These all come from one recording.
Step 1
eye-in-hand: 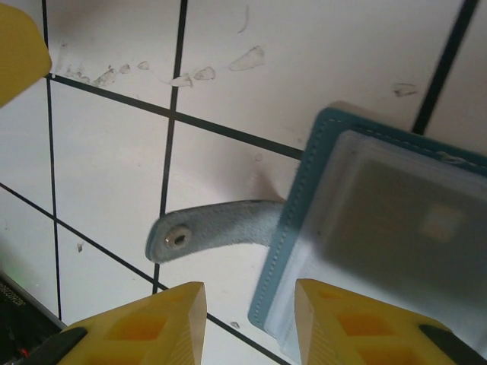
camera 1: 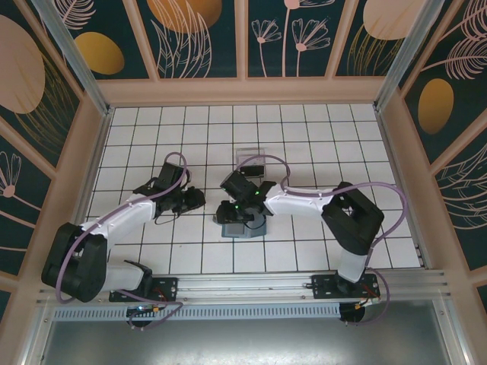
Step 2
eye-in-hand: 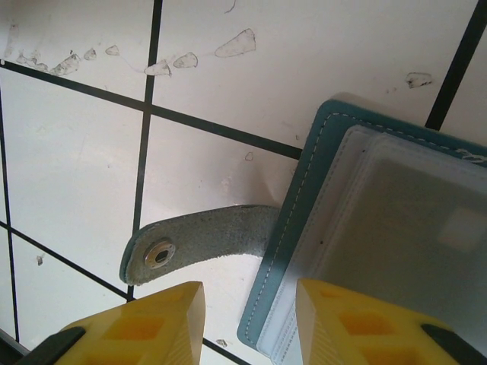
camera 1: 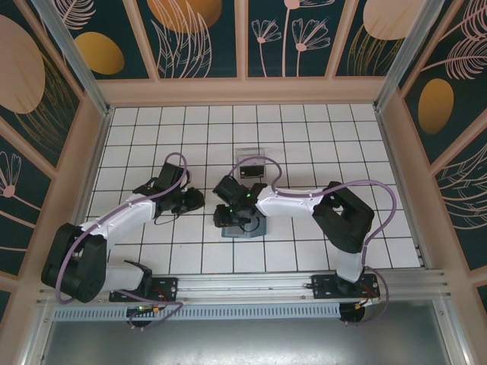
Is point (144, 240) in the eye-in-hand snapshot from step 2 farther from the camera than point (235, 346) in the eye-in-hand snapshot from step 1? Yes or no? no
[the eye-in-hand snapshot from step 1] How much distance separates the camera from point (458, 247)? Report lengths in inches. 3.4 in
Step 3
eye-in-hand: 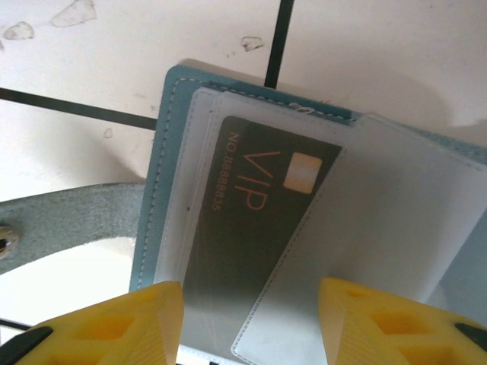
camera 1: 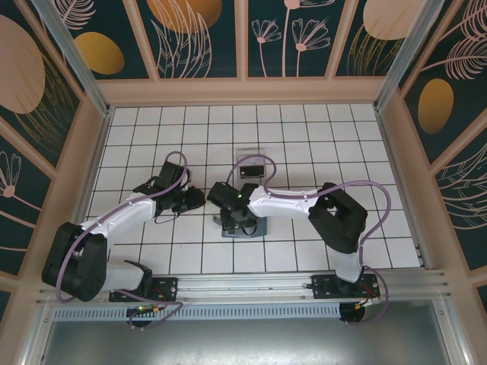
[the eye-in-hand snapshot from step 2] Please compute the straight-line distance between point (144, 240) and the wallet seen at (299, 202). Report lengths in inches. 2.0 in
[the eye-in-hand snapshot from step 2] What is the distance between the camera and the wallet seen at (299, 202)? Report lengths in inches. 4.0 in
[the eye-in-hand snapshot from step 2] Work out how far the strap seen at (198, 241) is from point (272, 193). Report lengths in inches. 1.2 in
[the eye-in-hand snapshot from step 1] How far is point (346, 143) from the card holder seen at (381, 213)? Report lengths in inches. 1.0 in
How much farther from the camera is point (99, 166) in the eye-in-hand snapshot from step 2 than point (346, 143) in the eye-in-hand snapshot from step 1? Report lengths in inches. 1.7 in
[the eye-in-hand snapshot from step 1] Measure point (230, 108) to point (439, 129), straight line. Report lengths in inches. 3.0 in
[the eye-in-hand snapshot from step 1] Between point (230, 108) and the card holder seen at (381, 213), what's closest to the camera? the card holder seen at (381, 213)
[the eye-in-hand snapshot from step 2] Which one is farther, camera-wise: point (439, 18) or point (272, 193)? point (272, 193)
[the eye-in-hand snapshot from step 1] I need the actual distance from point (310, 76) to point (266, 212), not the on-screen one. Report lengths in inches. 2.2 in
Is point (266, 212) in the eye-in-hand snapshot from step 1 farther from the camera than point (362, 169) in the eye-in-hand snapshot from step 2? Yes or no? yes
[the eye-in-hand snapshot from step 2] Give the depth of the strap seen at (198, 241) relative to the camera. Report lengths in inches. 3.9 in
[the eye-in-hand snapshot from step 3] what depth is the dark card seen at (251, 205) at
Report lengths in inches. 3.7 in
